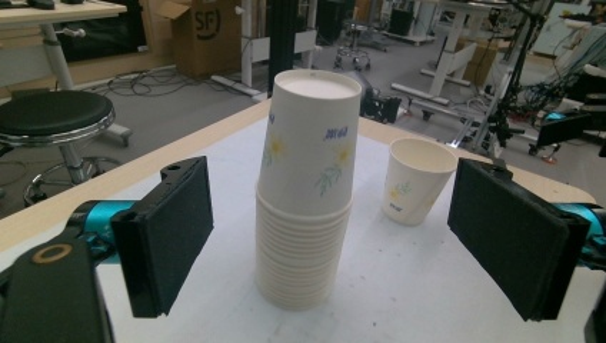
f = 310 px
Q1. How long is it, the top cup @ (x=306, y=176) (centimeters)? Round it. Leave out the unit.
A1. 9

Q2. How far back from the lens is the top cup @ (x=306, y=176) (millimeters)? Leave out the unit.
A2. 189

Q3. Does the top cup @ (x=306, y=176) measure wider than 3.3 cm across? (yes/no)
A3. yes

